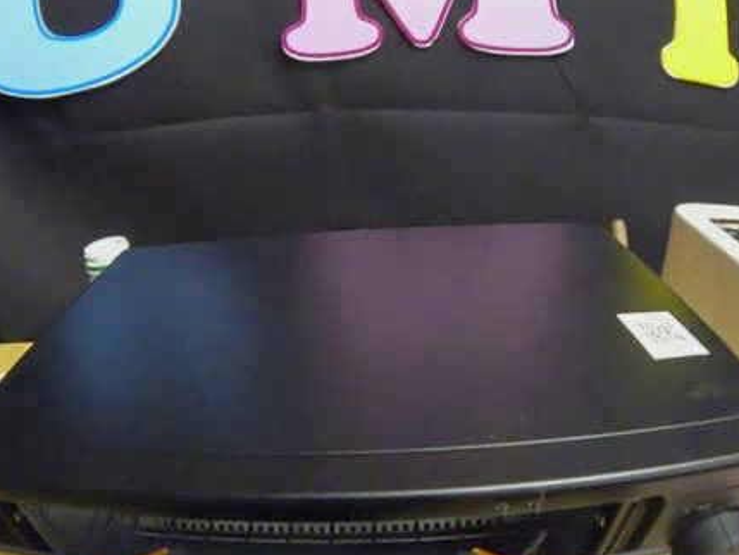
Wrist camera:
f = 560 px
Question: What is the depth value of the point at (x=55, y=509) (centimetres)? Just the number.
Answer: 15.0

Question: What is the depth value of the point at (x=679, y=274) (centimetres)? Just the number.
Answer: 49.4

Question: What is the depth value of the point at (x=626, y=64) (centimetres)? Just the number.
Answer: 67.7

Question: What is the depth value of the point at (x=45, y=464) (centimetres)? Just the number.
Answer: 16.0

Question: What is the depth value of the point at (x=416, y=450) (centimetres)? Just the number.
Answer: 16.6

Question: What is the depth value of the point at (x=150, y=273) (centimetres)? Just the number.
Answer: 32.4

